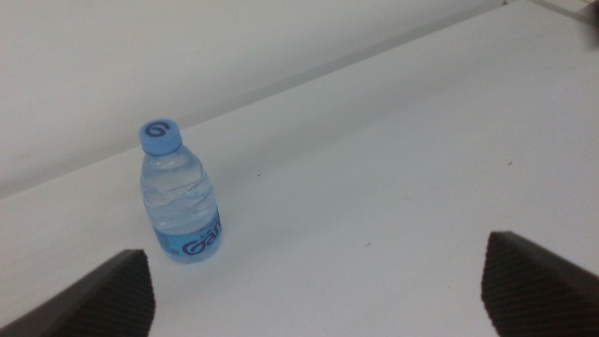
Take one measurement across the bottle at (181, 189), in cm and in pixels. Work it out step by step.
Actual size ≈ 6.3 cm
Endpoints: (143, 199), (210, 182)
Size in the image = √((210 - 143)² + (199 - 182)²) = 69 px
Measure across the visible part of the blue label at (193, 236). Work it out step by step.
Actual size ≈ 6.0 cm
Endpoints: (161, 245), (220, 230)
Size in the image = √((220 - 161)² + (245 - 230)²) = 61 px
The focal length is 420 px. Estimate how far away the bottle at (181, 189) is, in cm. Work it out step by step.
Depth = focal length · actual size / size in the image = 420 · 6.3 / 69 = 38.3 cm
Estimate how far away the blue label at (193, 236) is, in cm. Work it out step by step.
Depth = focal length · actual size / size in the image = 420 · 6.0 / 61 = 41.3 cm
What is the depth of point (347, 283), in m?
0.443
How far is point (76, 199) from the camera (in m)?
0.526
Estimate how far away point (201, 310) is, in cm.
42.5
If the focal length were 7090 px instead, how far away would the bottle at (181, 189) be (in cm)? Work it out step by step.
Depth = focal length · actual size / size in the image = 7090 · 6.3 / 69 = 647.3 cm
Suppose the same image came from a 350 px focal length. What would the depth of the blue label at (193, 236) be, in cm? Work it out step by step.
Depth = focal length · actual size / size in the image = 350 · 6.0 / 61 = 34.4 cm
